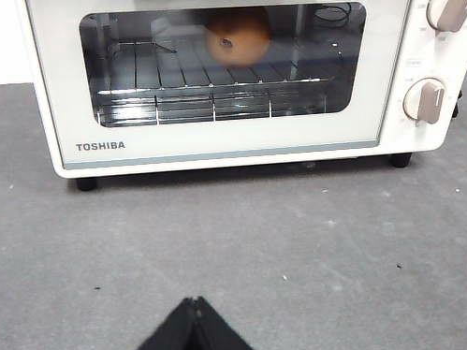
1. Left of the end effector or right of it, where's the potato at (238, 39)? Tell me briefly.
Right.
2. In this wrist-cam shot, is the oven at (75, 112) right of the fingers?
no
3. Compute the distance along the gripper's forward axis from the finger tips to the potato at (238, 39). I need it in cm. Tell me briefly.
26.8 cm or so.
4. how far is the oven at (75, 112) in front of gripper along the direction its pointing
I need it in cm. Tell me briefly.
Approx. 25.5 cm.
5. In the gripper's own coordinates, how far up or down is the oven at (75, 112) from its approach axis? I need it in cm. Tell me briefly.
It's 3.5 cm up.
